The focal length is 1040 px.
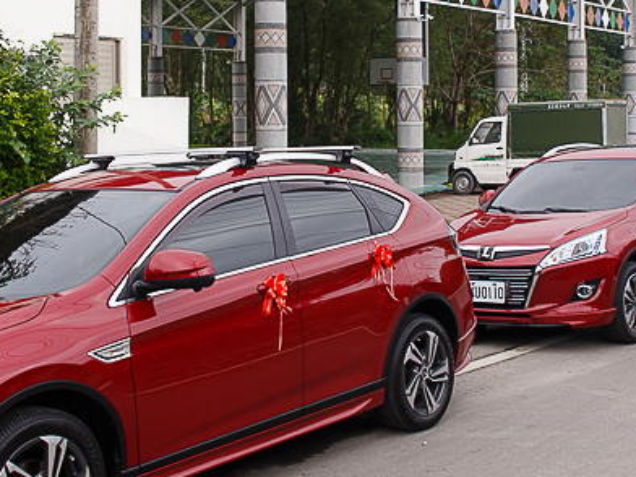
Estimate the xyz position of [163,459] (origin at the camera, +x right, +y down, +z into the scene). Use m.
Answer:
(-0.69, 0.98, 4.87)

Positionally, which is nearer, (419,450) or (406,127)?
(419,450)

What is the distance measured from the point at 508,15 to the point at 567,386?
65.4ft

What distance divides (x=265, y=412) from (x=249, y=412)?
0.12 m

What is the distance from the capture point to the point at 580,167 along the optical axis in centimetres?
1006

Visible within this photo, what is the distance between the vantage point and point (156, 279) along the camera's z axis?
4716 mm

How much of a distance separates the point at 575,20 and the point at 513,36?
12.7 feet

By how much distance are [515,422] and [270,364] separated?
193cm

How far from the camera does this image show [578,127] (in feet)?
79.7

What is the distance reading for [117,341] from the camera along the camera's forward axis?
466 cm

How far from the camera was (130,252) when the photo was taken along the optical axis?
197 inches

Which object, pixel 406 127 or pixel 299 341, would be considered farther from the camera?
pixel 406 127

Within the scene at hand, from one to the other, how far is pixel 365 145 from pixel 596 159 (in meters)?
29.5

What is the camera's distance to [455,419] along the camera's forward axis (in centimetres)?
665

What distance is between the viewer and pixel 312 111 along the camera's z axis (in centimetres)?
3716

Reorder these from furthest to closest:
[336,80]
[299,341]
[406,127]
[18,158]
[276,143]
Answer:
[336,80], [406,127], [276,143], [18,158], [299,341]

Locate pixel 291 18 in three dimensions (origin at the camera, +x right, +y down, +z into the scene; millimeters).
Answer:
(-890, -7399, 34585)

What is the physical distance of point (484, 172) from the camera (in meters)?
25.1

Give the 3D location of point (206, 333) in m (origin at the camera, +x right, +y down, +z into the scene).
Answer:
(-0.52, 0.44, 5.03)

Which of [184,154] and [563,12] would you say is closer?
[184,154]

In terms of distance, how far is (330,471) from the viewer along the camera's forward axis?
18.9 ft

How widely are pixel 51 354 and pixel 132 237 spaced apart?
0.84 m

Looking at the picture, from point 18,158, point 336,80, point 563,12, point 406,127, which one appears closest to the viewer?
point 18,158
